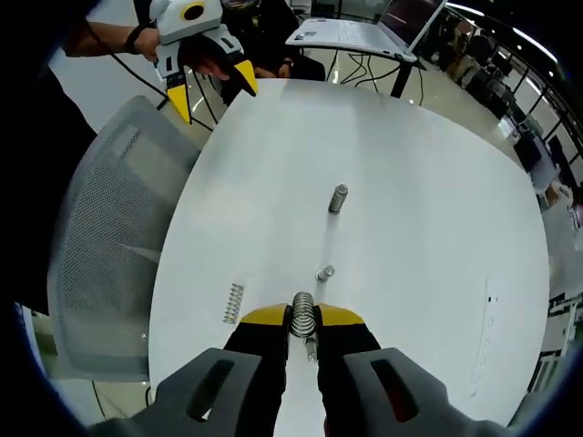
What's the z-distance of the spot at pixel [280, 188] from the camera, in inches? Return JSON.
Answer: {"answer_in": 10.8}
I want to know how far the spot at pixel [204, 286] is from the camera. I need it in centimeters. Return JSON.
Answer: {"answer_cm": 22.1}
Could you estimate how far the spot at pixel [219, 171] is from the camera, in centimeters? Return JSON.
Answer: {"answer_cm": 28.5}
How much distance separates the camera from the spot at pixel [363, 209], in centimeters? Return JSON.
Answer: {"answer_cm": 26.3}
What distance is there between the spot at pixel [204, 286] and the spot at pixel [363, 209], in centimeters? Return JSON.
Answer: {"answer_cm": 24.2}
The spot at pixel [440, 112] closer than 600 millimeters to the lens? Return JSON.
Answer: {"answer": false}
